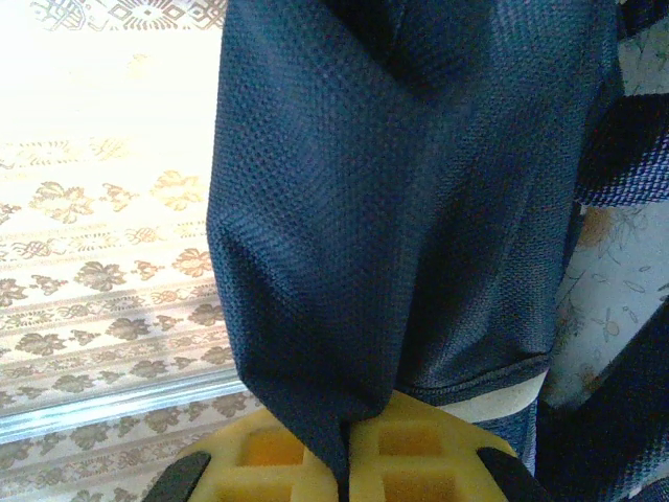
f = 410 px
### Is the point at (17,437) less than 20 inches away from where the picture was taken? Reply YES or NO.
NO

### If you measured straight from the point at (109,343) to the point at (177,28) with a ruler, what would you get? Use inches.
21.8 inches

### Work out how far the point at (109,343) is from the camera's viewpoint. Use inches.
28.2 inches

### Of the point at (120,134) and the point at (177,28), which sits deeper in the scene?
the point at (120,134)

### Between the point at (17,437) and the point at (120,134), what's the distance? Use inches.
27.1 inches

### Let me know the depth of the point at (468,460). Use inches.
2.4 inches

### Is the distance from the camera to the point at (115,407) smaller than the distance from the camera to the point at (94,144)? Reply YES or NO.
NO

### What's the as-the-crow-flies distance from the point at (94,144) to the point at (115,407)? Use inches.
23.6 inches

